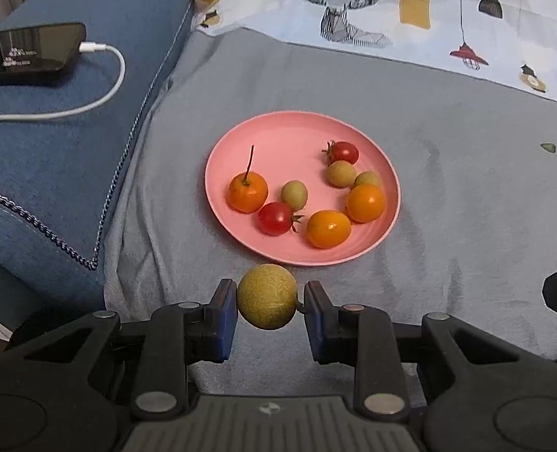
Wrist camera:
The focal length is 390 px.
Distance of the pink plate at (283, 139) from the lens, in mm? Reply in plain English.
Depth: 436 millimetres.
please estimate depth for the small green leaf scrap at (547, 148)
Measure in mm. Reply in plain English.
Approximately 485 millimetres.
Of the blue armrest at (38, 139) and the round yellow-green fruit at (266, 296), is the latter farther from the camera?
no
